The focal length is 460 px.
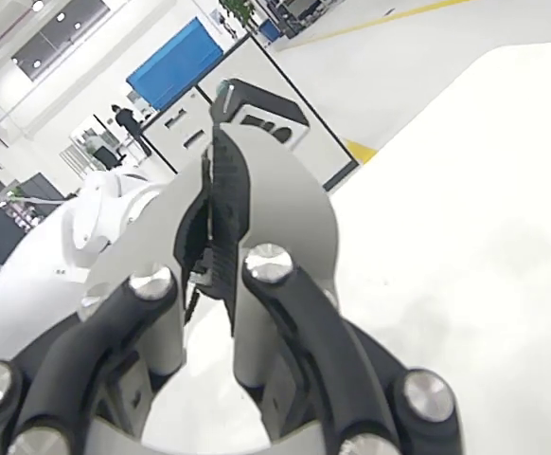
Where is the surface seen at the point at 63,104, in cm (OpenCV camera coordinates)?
(-282.8, -167.4, 563.5)

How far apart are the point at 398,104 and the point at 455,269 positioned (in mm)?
2550

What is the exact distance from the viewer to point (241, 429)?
1.501ft

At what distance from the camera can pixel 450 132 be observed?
569 mm

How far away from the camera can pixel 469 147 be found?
0.523 meters

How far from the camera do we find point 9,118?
5.478 m

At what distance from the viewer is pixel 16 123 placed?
5517mm

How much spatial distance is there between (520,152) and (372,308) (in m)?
0.202

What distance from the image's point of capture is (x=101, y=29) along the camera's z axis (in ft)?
18.391

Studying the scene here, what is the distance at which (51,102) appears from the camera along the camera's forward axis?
5.590m

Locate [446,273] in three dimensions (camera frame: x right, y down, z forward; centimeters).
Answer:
(14.3, 3.5, 42.0)

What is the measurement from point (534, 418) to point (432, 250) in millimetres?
180

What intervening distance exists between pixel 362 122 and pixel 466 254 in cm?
267.4

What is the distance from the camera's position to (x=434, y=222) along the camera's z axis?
478mm

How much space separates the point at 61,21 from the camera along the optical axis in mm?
5597

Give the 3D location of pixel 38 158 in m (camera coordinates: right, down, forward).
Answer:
(-3.167, -0.920, 5.646)

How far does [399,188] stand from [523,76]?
0.603ft

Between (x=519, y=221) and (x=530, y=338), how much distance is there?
11.3cm
